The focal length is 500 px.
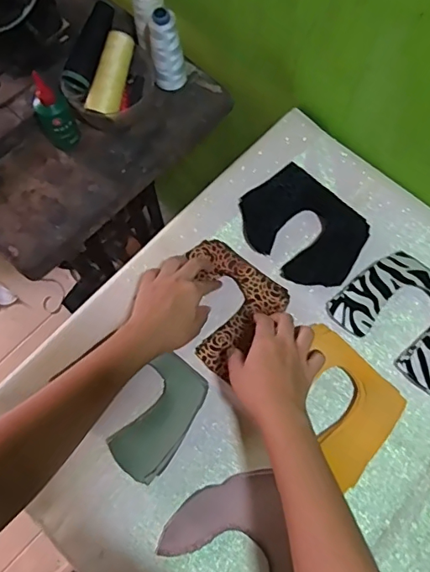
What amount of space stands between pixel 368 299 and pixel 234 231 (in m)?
0.19

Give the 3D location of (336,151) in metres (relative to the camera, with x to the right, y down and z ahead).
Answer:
(0.166, -0.183, 0.685)

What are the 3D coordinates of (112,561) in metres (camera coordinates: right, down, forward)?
(-0.109, 0.295, 0.528)

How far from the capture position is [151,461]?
1.781ft

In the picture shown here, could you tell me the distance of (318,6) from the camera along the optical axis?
57.3 cm

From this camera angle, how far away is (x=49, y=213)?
0.69m

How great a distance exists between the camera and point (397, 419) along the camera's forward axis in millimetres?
538

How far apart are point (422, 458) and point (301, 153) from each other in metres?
0.41

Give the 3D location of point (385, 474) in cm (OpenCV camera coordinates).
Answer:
(19.0, 21.0, 54.3)

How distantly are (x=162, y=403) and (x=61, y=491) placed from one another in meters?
0.14

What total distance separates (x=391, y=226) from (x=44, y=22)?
1.800 ft

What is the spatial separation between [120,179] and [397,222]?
378 millimetres

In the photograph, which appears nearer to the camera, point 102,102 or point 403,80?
point 403,80

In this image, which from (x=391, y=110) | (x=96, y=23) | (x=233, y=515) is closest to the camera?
(x=233, y=515)

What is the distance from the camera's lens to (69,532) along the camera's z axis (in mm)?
540

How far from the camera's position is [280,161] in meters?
0.67

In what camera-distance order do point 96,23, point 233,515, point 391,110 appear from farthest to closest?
point 96,23
point 391,110
point 233,515

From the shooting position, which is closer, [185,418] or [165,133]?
[185,418]

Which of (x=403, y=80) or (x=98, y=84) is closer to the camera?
(x=403, y=80)

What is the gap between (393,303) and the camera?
60.7cm

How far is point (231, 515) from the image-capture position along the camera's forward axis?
0.53 m

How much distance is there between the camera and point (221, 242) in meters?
0.64

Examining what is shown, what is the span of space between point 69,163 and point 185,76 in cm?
21.3
